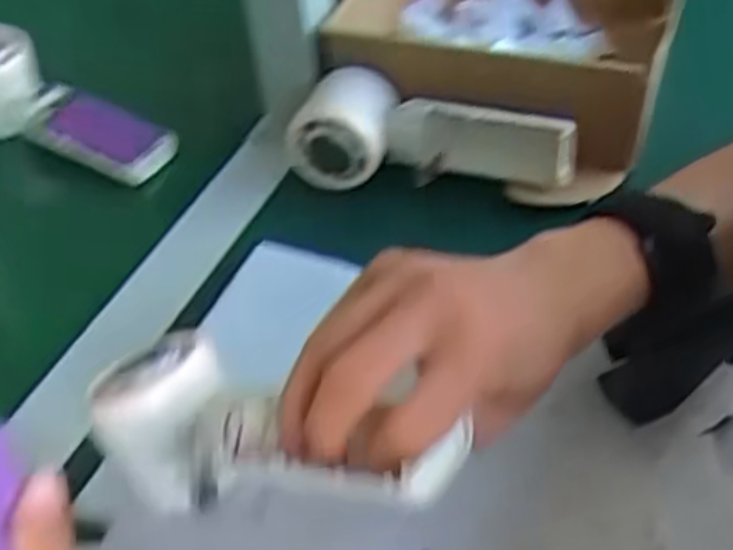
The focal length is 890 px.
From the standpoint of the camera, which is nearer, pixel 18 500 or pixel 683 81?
pixel 18 500

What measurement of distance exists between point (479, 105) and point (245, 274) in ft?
0.540

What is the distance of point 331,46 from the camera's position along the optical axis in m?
0.551

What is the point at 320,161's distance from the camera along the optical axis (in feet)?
1.737

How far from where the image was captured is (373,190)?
0.541 metres

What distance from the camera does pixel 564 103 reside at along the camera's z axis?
506 mm

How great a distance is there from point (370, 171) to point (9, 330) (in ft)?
2.579

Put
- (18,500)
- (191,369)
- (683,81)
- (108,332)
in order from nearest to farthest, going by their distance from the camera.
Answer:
(18,500) → (191,369) → (108,332) → (683,81)

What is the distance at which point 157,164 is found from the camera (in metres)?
0.578

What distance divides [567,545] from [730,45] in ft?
1.327

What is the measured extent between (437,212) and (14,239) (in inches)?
25.31

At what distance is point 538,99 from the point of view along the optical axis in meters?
0.505

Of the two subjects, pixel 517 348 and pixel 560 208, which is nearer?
pixel 517 348

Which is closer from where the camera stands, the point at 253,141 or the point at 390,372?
the point at 390,372

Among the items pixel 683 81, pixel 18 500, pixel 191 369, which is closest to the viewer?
pixel 18 500

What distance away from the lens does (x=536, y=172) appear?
51.5 cm

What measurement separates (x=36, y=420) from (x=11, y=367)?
0.820 m

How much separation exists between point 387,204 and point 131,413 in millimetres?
236

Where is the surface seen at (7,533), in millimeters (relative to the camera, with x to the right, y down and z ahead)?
(-111, 80, 282)

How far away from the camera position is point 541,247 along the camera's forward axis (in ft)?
1.173

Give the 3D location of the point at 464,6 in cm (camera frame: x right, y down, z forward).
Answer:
(7.4, -20.4, 67.2)

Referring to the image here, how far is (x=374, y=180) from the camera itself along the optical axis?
53.9 centimetres

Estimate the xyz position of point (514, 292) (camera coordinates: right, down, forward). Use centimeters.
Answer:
(5.3, 0.6, 31.7)
